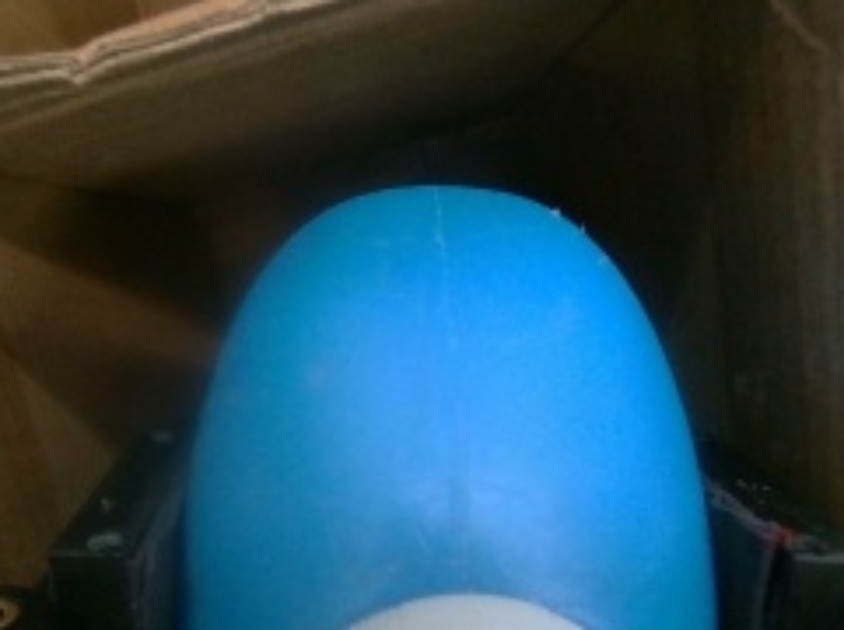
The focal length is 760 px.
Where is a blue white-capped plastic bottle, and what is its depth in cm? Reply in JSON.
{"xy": [446, 572], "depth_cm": 6.9}
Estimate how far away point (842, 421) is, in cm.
7.8
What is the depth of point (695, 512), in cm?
7.7
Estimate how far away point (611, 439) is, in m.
0.075
